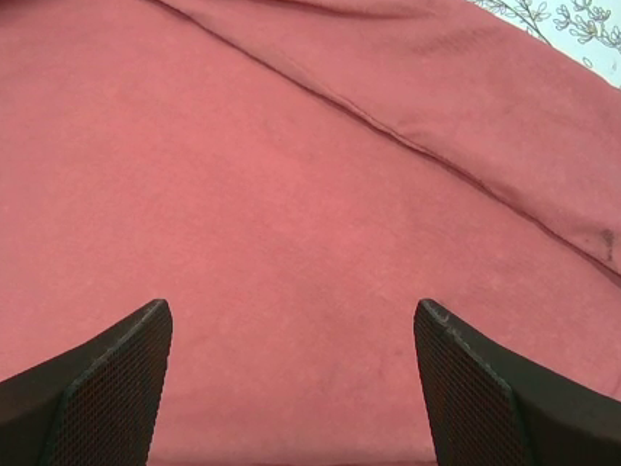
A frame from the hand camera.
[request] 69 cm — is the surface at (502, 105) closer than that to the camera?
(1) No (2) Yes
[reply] 2
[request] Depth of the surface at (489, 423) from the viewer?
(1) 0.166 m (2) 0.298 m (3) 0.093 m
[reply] 3
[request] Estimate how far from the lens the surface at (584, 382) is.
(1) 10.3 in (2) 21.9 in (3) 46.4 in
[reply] 1
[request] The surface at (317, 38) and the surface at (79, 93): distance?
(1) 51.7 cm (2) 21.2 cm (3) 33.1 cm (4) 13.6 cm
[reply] 4
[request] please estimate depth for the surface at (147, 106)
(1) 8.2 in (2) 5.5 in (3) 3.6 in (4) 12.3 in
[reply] 4
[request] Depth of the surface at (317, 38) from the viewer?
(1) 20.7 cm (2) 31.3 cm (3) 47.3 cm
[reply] 2
